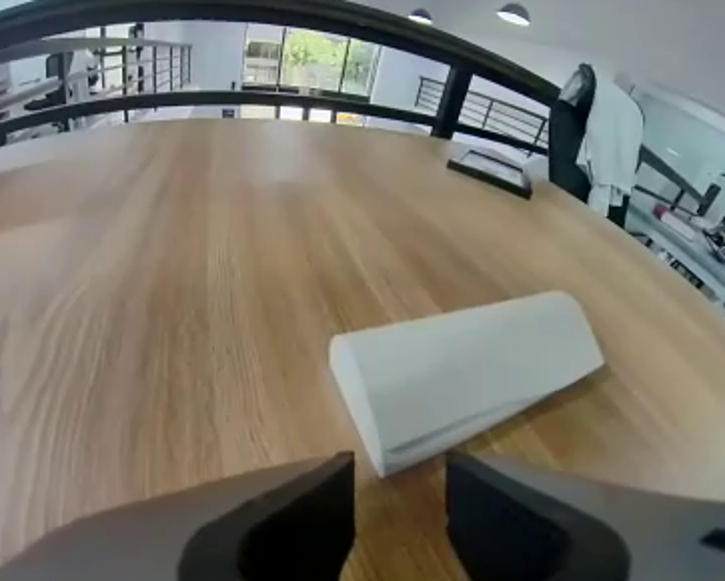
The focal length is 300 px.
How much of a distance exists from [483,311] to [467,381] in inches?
1.60

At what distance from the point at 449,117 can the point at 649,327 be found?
2.580 ft

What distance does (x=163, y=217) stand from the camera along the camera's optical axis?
0.231 metres

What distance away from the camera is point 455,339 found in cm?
13.2

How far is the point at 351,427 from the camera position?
127 millimetres

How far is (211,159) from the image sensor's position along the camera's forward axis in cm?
34.5

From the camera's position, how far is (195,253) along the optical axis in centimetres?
20.2

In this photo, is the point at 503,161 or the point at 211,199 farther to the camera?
the point at 503,161

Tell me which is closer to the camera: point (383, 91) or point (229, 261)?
point (229, 261)

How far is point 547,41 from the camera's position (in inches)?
144.45

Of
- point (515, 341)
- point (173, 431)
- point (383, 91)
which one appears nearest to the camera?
point (173, 431)

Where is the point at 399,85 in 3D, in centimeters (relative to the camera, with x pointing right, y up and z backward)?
(67.2, 414.0, -541.0)

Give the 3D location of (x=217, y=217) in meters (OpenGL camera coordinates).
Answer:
(-0.122, 0.062, -0.242)

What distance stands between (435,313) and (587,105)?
91.2cm

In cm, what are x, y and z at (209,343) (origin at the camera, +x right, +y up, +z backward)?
(-8.0, -2.7, -14.8)

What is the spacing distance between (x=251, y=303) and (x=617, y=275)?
1.362 feet

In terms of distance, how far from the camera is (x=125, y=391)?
0.391 feet

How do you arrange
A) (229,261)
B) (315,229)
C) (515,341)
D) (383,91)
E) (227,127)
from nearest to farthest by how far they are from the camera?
(515,341), (229,261), (315,229), (227,127), (383,91)

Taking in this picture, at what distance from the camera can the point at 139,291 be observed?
16.7cm

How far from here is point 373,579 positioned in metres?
0.080

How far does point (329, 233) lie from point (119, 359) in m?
0.173

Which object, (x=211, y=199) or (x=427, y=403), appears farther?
(x=211, y=199)

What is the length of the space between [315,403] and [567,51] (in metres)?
6.042
